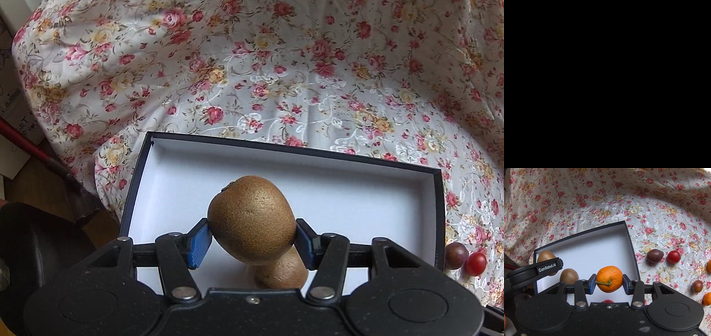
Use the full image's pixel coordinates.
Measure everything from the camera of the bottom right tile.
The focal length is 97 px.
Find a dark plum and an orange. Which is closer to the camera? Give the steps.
Dark plum: pixel (654, 256), depth: about 20.4 cm
Orange: pixel (609, 279), depth: about 12.0 cm
Comparison: 12.0 < 20.4
Closer to the camera: orange
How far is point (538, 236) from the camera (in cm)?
33.0
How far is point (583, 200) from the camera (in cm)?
32.3
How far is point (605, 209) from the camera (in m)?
0.308
